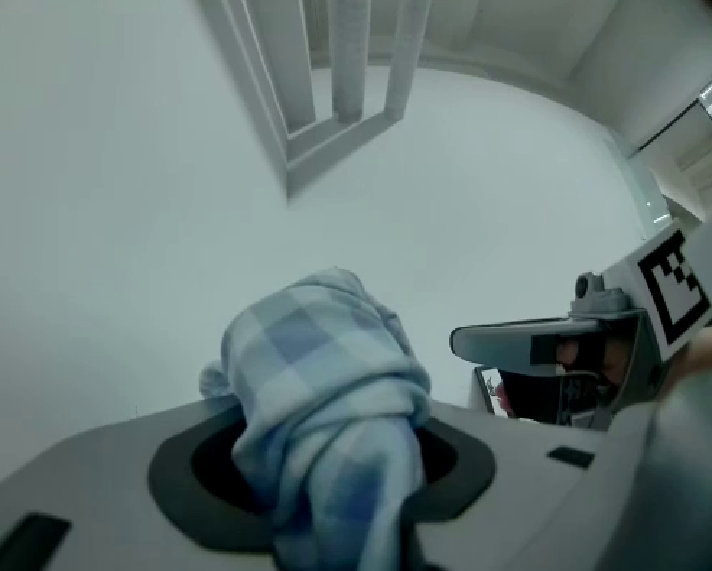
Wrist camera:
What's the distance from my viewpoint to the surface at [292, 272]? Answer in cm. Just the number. 71.4
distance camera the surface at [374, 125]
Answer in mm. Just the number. 856
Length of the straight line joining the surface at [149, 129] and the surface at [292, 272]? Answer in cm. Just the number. 60.4
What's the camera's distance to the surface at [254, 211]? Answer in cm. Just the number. 41.6
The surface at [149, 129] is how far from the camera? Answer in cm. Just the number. 12.0
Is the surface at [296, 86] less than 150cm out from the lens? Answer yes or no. Yes.
